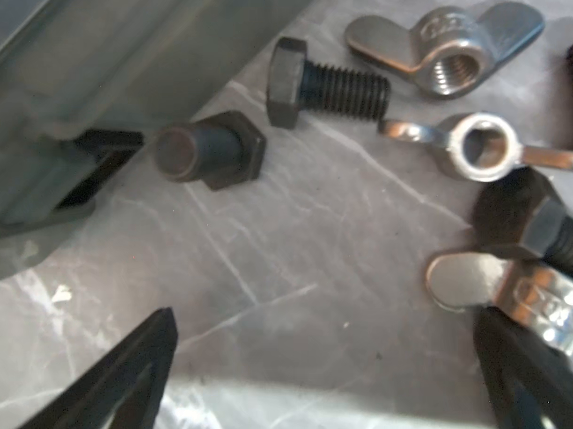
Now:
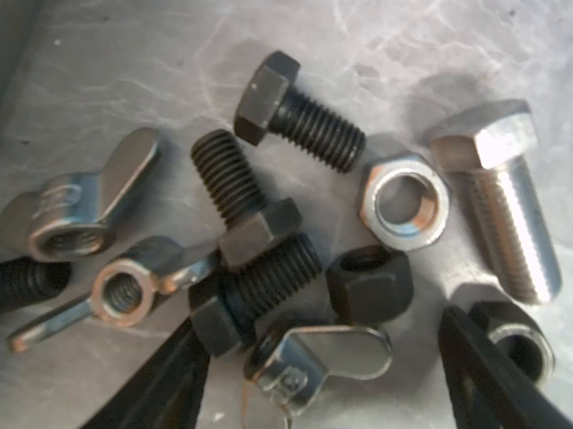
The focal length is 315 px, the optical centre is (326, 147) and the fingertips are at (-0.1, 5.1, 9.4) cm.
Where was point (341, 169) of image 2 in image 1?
out of view
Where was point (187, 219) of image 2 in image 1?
[513, 109]
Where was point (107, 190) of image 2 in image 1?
[497, 40]
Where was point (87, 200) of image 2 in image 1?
[483, 40]
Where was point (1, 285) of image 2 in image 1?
[357, 88]
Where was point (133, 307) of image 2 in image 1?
[486, 164]
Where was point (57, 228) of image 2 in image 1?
[470, 48]
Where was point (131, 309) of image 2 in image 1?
[482, 165]
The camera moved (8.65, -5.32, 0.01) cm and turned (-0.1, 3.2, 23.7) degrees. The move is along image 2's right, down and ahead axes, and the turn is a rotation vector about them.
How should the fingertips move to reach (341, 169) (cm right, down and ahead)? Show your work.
Match in image 1: out of view, so can't triangulate
Estimated depth ≈ 8.7 cm
Right of the camera = (x - centre x) · depth / focal length = (341 - 326) · 8.7 / 315 = 0.4 cm
Down from the camera = (y - centre y) · depth / focal length = (169 - 147) · 8.7 / 315 = 0.6 cm
Offset = (right, down, depth) - fingertips = (0.4, 0.6, 8.7) - (-0.1, 5.1, 9.4) = (0.5, -4.5, -0.7) cm
Would the fingertips close on that exact spot? no
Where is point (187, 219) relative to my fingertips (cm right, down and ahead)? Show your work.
Match in image 1: (513, 109)
Lens distortion: small
With the camera's turn undone = (513, 109) rotated by (0.1, -3.2, -23.7) degrees = (461, 43)
Disparity in x = 461 - 187 = 274 px
Pixels from centre = 461 - 326 = 135 px
Depth = (focal length · move right - pixels from centre · move ahead) / disparity = (315 · 8.65 - 135 · 0.01) / 274 = (2724.75 - 1.35) / 274 = 2723.4 / 274 = 9.9 cm
Right of the camera ≈ -4.4 cm
Down from the camera ≈ 2.1 cm
Offset = (right, down, depth) - fingertips = (-4.4, 2.1, 9.9) - (-0.1, 5.1, 9.4) = (-4.3, -3.0, 0.5) cm
Would the fingertips close on that exact spot? no
